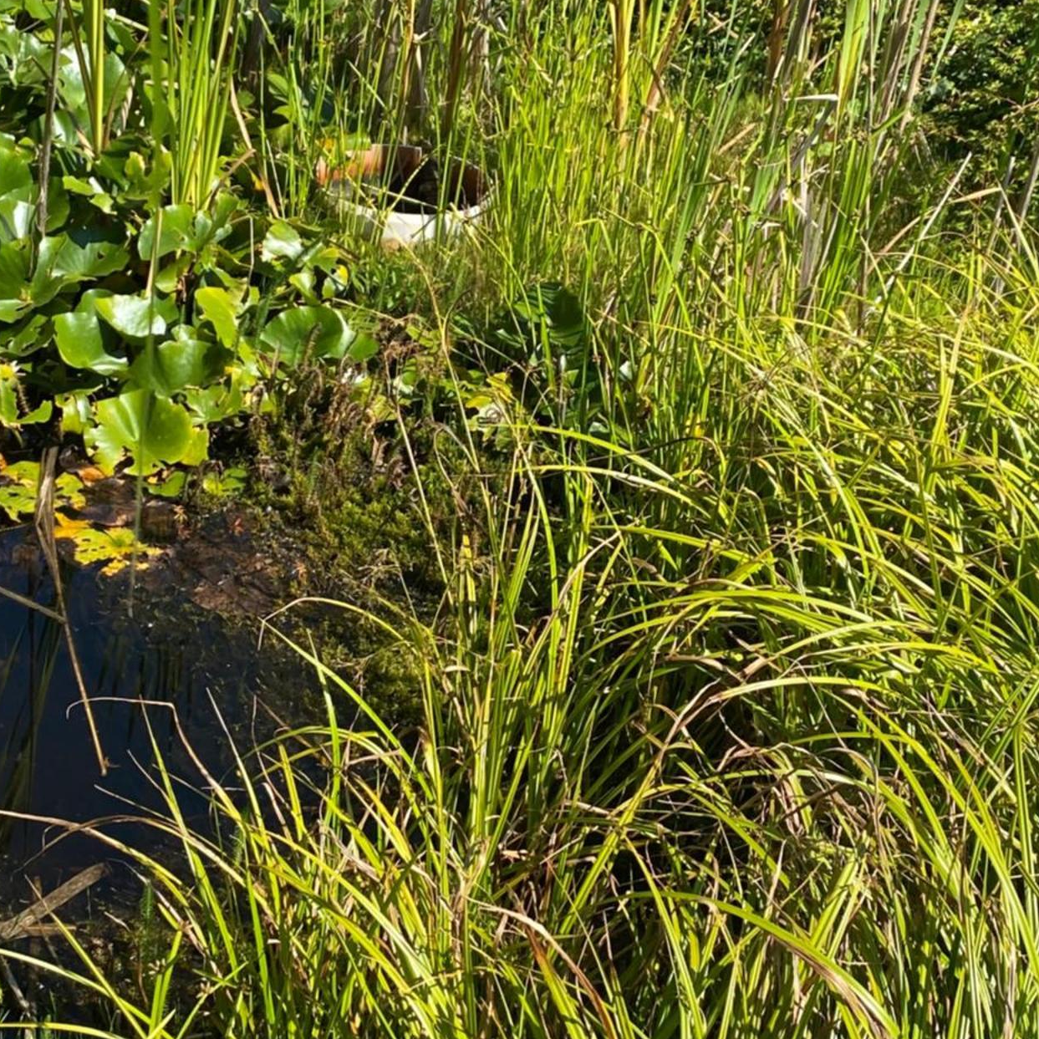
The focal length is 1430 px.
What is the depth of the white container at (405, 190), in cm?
317.8
